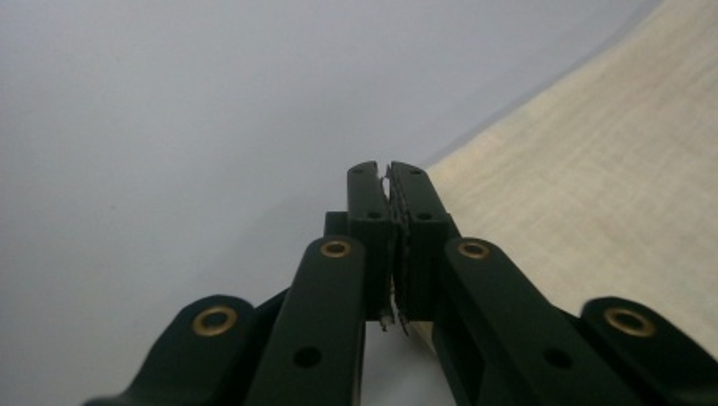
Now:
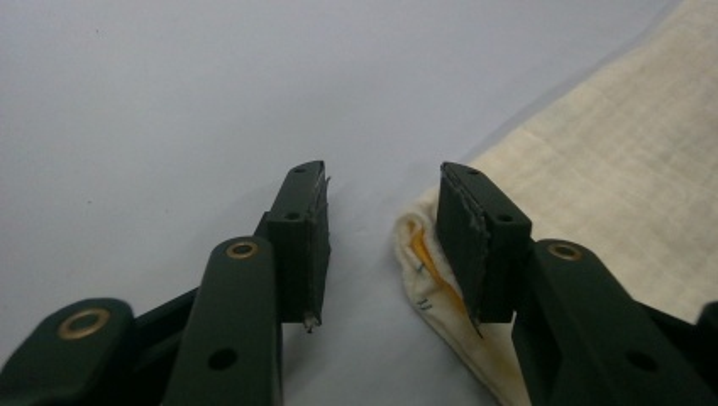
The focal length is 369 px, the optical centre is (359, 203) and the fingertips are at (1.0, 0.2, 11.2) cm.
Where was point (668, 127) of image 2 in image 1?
[622, 131]
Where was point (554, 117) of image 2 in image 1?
[515, 123]
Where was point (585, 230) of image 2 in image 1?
[536, 226]
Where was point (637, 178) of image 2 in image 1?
[589, 178]
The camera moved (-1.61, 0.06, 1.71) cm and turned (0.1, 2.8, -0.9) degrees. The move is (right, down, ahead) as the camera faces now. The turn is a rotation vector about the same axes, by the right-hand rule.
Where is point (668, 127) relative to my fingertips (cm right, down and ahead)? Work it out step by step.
Same point in image 1: (622, 131)
Lens distortion: small
With the camera's turn undone = (622, 131) rotated by (-0.1, -2.8, 0.9) degrees = (597, 138)
Shift in x = 597 − 668 = -71 px
Pixels from centre = 597 − 359 = 238 px
Depth = (focal length × move right − pixels from centre × move ahead) / shift = (369 × (-1.61) − 238 × 1.71) / (-71) = (-594.09 − 406.98) / (-71) = -1001.07 / (-71) = 14.1 cm
Right of the camera = (x − centre x) × depth / focal length = (668 − 359) × 14.1 / 369 = 11.8 cm
Down from the camera = (y − centre y) × depth / focal length = (127 − 203) × 14.1 / 369 = -2.9 cm
Offset = (right, down, depth) − fingertips = (11.8, -2.9, 14.1) − (1.0, 0.2, 11.2) = (10.8, -3.1, 2.9) cm
Is that point where the fingertips would close? no
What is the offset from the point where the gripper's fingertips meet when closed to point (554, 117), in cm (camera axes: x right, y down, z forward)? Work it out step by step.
Same point in image 1: (515, 123)
Lens distortion: small
With the camera's turn undone = (515, 123) rotated by (-0.1, -2.8, 0.9) degrees = (495, 127)
Shift in x = 495 − 554 = -59 px
Pixels from centre = 495 − 359 = 136 px
Depth = (focal length × move right − pixels from centre × move ahead) / shift = (369 × (-1.61) − 136 × 1.71) / (-59) = (-594.09 − 232.56) / (-59) = -826.65 / (-59) = 14.0 cm
Right of the camera = (x − centre x) × depth / focal length = (554 − 359) × 14.0 / 369 = 7.4 cm
Down from the camera = (y − centre y) × depth / focal length = (117 − 203) × 14.0 / 369 = -3.3 cm
Offset = (right, down, depth) − fingertips = (7.4, -3.3, 14.0) − (1.0, 0.2, 11.2) = (6.4, -3.5, 2.8) cm
Is that point where the fingertips would close? no
